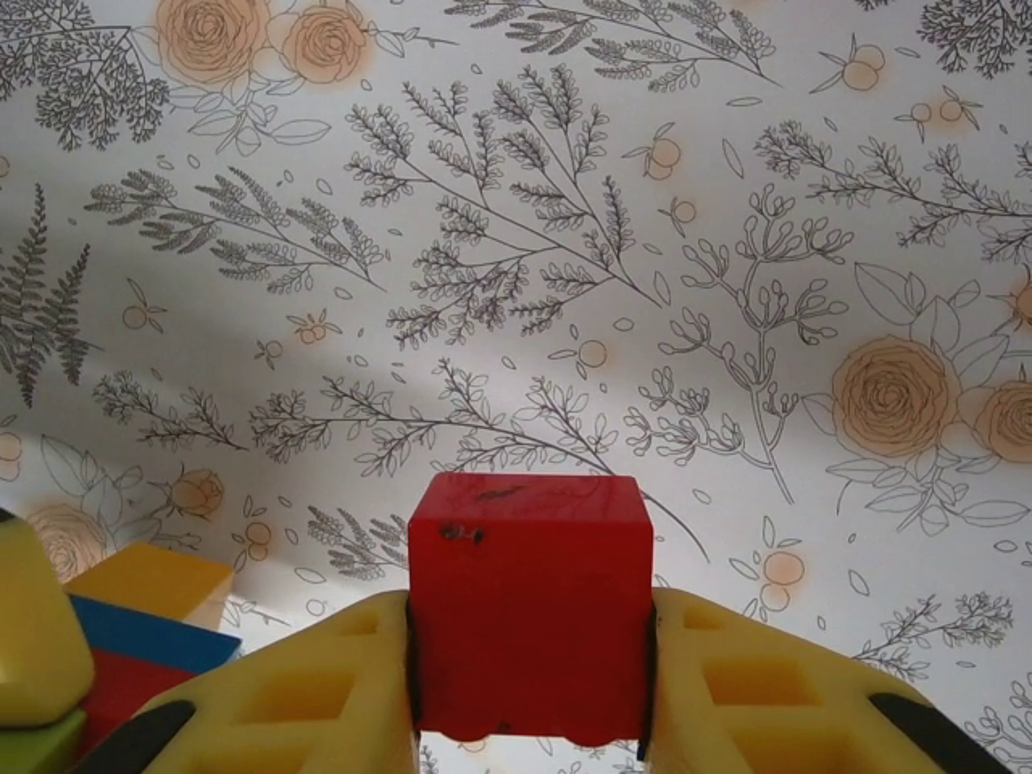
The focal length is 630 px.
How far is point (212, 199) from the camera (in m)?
0.216
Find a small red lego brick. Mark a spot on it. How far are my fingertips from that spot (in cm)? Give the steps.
Where the fingertips would meet: at (528, 626), depth ≈ 9.3 cm
Small red lego brick: at (532, 565), depth ≈ 8.2 cm
Forward = object depth - fingertip depth = 8.2 - 9.3 = -1.1 cm
Right of the fingertips ≈ 0.0 cm
Down from the fingertips ≈ -1.2 cm
Total distance = sqrt(forward^2 + right^2 + down^2) = sqrt((-1.1)^2 + 0.0^2 + (-1.2)^2) = 1.6 cm
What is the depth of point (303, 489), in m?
0.216
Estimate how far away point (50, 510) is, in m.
0.223
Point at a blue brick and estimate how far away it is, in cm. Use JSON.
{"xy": [120, 629], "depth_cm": 13.8}
